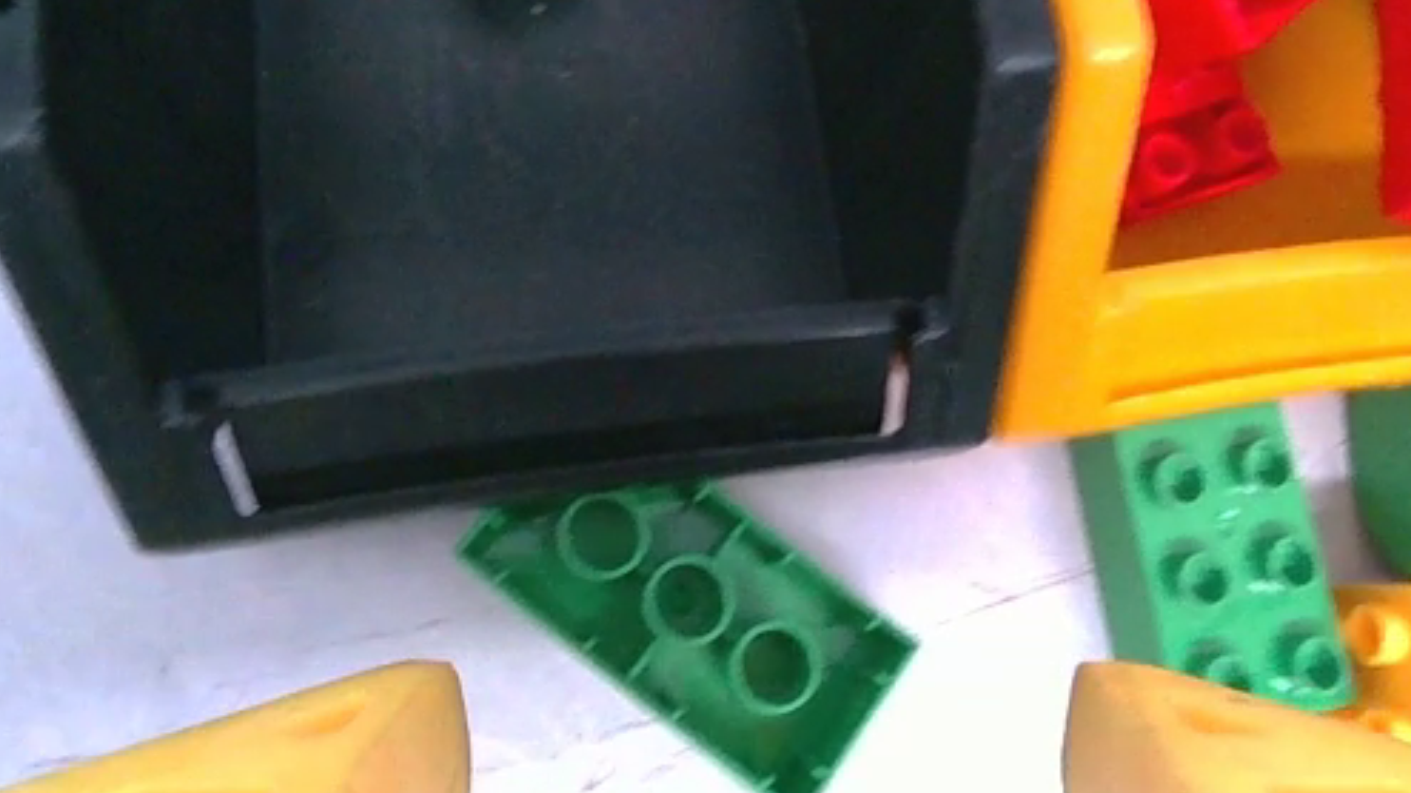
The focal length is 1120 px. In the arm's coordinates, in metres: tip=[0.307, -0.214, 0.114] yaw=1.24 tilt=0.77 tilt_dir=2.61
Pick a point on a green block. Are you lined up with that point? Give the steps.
Green block: pixel (1210, 563)
Spot straight below the gripper: (668, 690)
Offset right in the picture ~ 0.087 m
Offset up in the picture ~ 0.018 m
Picture right, in the arm's axes = (cos(yaw), sin(yaw)) = (cos(1.24), sin(1.24)) = (0.325, 0.946)
Picture up, in the arm's axes = (-sin(yaw), cos(yaw)) = (-0.946, 0.325)
Move = offset right * picture right + offset up * picture up = 0.087 * (0.325, 0.946) + 0.018 * (-0.946, 0.325) = (0.011, 0.088) m
Target = tip + move = (0.307, -0.214) + (0.011, 0.088) = (0.318, -0.126) m
Length of the move = sqrt(0.011**2 + 0.088**2) = 0.089 m
Lined up (within 0.02 m)? 0.089 >= 0.02, so no
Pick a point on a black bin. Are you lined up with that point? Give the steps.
Black bin: pixel (366, 215)
Spot straight below the gripper: (668, 690)
Offset right in the picture ~ -0.051 m
Offset up in the picture ~ 0.077 m
Picture right, in the arm's axes = (cos(yaw), sin(yaw)) = (cos(1.24), sin(1.24)) = (0.325, 0.946)
Picture up, in the arm's axes = (-sin(yaw), cos(yaw)) = (-0.946, 0.325)
Move = offset right * picture right + offset up * picture up = -0.051 * (0.325, 0.946) + 0.077 * (-0.946, 0.325) = (-0.089, -0.023) m
Target = tip + move = (0.307, -0.214) + (-0.089, -0.023) = (0.218, -0.237) m
Length of the move = sqrt((-0.089)**2 + (-0.023)**2) = 0.092 m
Lined up (within 0.02 m)? 0.092 >= 0.02, so no
